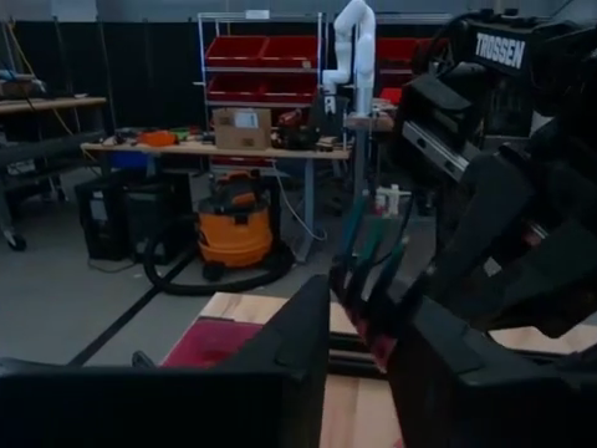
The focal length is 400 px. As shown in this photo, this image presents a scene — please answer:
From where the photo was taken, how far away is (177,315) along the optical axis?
219.7 cm

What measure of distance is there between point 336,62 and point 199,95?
2.276 metres

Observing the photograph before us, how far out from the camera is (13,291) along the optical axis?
244.8cm

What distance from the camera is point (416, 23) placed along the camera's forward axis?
12.408ft

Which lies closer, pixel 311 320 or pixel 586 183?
pixel 311 320

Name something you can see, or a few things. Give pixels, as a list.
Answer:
- tines (362, 305)

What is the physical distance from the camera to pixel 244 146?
2.555m

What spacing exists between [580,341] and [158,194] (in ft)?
8.121

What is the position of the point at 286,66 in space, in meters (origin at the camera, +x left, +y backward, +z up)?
(0.098, -3.588, 1.395)

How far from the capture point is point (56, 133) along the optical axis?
3503mm

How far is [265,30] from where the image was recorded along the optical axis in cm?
398.1

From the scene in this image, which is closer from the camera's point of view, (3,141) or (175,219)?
(175,219)

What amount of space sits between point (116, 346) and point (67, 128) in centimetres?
239.6

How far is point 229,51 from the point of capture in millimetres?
3830

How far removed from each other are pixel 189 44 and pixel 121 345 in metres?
3.293

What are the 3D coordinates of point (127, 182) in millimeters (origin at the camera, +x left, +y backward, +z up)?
(1160, -2825, 284)

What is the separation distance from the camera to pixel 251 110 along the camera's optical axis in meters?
2.493

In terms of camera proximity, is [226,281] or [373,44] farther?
[226,281]
